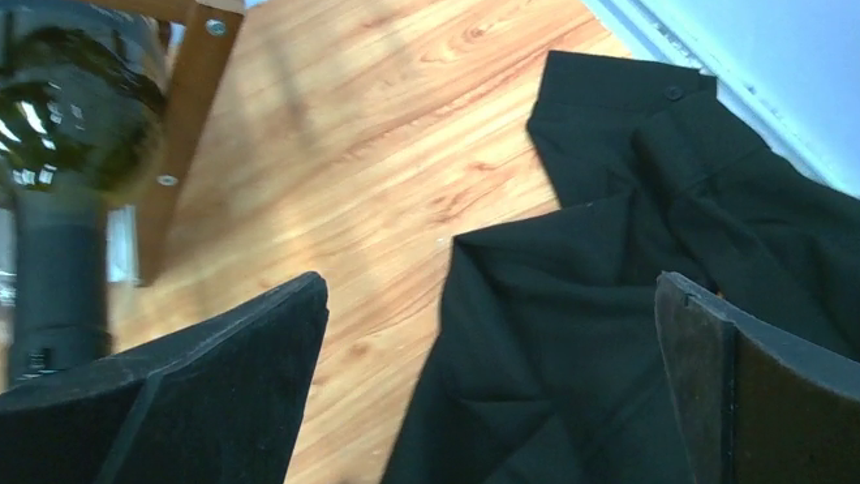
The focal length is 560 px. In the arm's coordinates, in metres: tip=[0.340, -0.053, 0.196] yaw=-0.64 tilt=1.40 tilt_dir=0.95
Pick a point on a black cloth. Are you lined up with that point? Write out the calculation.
Black cloth: at (538, 446)
Spot straight below the gripper: (543, 404)
Offset right in the picture ≈ -0.001 m
Offset up in the picture ≈ -0.022 m
Picture right, in the arm's axes = (cos(yaw), sin(yaw)) = (cos(-0.64), sin(-0.64)) = (0.802, -0.597)
Picture up, in the arm's axes = (-sin(yaw), cos(yaw)) = (0.597, 0.802)
Move = offset right × picture right + offset up × picture up = -0.001 × (0.802, -0.597) + (-0.022) × (0.597, 0.802) = (-0.014, -0.017) m
Goal = tip + move = (0.340, -0.053) + (-0.014, -0.017) = (0.326, -0.070) m
Distance to move = √((-0.014)² + (-0.017)²) = 0.022 m
Lined up (within 0.02 m)? 0.022 ≥ 0.02, so no
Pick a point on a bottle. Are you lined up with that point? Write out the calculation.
Bottle: at (63, 55)
Spot straight below the gripper: (543, 404)
Offset right in the picture ≈ -0.175 m
Offset up in the picture ≈ 0.108 m
Picture right, in the arm's axes = (cos(yaw), sin(yaw)) = (cos(-0.64), sin(-0.64)) = (0.802, -0.597)
Picture up, in the arm's axes = (-sin(yaw), cos(yaw)) = (0.597, 0.802)
Move = offset right × picture right + offset up × picture up = -0.175 × (0.802, -0.597) + 0.108 × (0.597, 0.802) = (-0.076, 0.191) m
Goal = tip + move = (0.340, -0.053) + (-0.076, 0.191) = (0.264, 0.138) m
Distance to move = √((-0.076)² + 0.191²) = 0.206 m
Lined up (within 0.02 m)? 0.206 ≥ 0.02, so no
